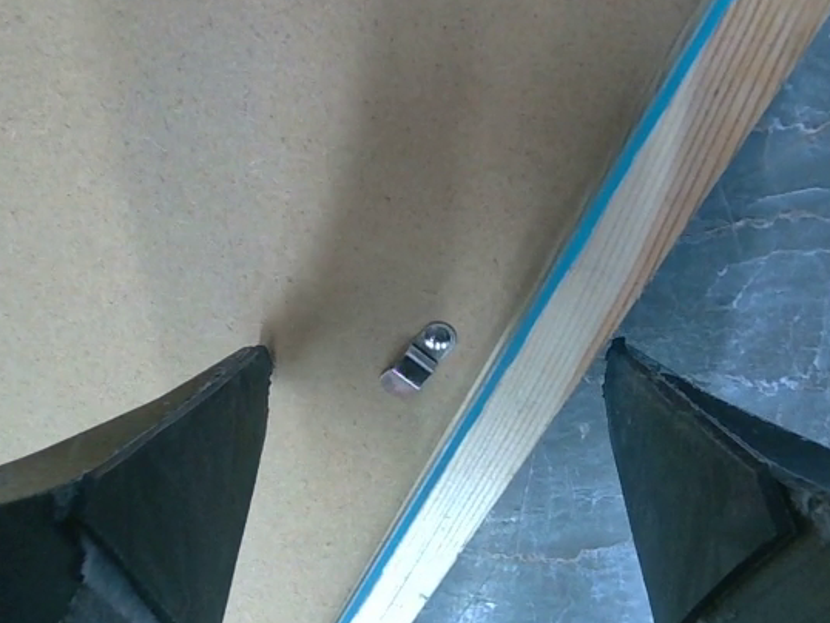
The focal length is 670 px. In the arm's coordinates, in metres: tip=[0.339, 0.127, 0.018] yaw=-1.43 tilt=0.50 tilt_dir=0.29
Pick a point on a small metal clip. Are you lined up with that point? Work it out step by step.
Small metal clip: at (411, 370)
Going straight down, the gripper lands at: (439, 340)
Gap right in the image ≈ -0.007 m
Gap up in the image ≈ -0.009 m
Image right, in the arm's axes = (cos(yaw), sin(yaw)) = (cos(-1.43), sin(-1.43)) = (0.140, -0.990)
Image up, in the arm's axes = (-sin(yaw), cos(yaw)) = (0.990, 0.140)
Move = gap right × image right + gap up × image up = -0.007 × (0.140, -0.990) + (-0.009) × (0.990, 0.140) = (-0.010, 0.006) m
Goal = tip + move = (0.339, 0.127) + (-0.010, 0.006) = (0.329, 0.133) m
Length of the move = √((-0.010)² + 0.006²) = 0.012 m
Lined up (within 0.02 m)? 0.012 < 0.02, so yes
